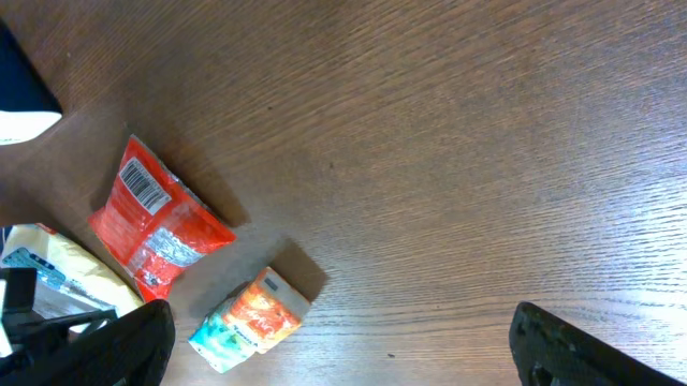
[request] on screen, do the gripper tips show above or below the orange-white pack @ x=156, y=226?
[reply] In the shot, the gripper tips are below the orange-white pack @ x=156, y=226.
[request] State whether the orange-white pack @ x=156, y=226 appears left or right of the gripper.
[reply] left
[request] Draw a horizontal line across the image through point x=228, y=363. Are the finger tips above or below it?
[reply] In the image, the finger tips are above point x=228, y=363.
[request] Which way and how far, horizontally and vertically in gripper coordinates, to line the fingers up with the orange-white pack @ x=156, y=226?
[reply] It's 15.1 cm to the left and 7.2 cm down.
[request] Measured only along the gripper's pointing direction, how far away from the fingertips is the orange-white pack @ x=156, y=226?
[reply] 17.2 cm more.
